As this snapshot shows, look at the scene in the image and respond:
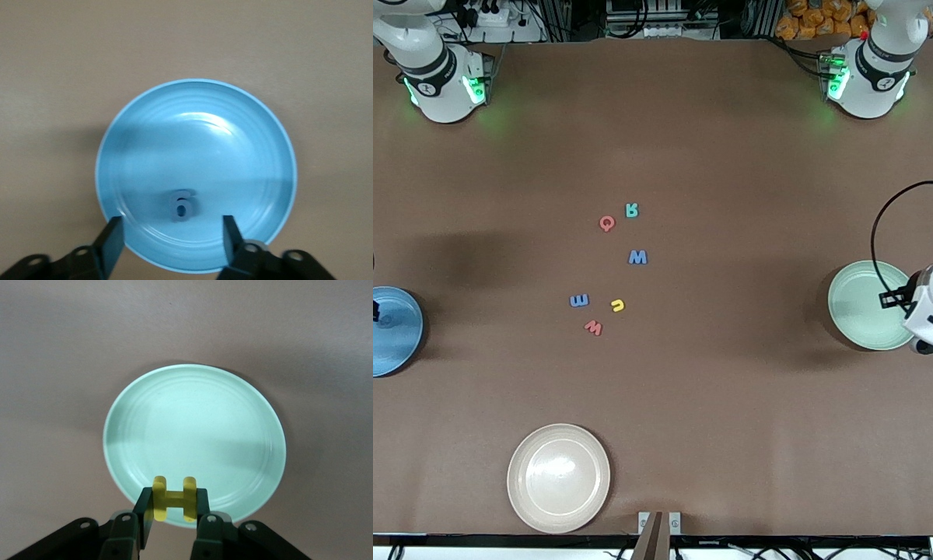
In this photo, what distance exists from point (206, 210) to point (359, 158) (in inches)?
6.82

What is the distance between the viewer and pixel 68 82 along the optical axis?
237mm

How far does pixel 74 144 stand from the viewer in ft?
0.803

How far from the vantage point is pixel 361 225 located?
0.248 meters

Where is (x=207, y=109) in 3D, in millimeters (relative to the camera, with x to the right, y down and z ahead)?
(20, -32, 228)

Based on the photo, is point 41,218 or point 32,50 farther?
point 41,218

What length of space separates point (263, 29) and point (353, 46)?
0.302ft

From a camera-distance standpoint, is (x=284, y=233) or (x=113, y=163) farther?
(x=284, y=233)

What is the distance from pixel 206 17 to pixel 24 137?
0.767 feet

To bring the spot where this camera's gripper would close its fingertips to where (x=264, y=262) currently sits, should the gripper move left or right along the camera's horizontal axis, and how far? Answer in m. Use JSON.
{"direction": "right", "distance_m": 0.047}

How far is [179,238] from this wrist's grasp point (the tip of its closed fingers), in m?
0.094

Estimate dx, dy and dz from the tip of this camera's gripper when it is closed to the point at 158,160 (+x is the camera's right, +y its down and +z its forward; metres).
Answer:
(-0.020, -0.040, 0.074)

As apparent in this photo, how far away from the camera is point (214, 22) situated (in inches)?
8.93

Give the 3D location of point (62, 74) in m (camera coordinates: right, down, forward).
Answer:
(-0.132, -0.070, 0.236)

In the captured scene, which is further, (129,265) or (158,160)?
(129,265)

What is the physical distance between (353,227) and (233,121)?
0.181 m

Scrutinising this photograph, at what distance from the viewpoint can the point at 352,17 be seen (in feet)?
0.732

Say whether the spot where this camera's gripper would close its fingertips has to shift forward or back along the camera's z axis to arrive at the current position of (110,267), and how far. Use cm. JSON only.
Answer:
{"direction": "back", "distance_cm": 3.7}

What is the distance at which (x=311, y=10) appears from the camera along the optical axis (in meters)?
0.223

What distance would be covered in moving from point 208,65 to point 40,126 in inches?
7.58

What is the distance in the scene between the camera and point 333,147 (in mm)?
239

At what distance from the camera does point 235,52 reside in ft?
0.754

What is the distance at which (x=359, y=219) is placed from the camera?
0.247m

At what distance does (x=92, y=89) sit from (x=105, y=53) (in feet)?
0.130

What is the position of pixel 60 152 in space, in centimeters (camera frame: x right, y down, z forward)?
(-13.9, 1.2, 24.6)
